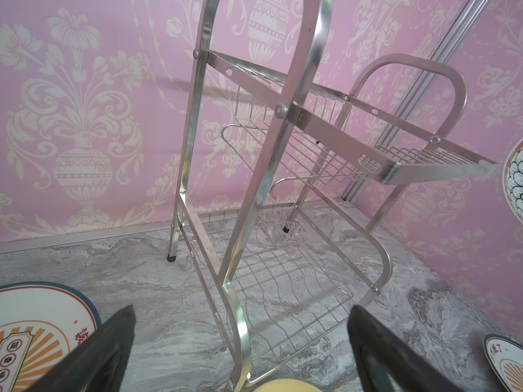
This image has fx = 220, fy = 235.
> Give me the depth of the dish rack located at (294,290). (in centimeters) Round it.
Around 45cm
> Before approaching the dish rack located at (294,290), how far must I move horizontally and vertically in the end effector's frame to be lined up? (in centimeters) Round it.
11cm right, 28cm down
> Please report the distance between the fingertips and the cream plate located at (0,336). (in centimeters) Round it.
Around 35cm
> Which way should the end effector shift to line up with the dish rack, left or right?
Right
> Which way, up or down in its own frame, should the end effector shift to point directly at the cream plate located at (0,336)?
Down
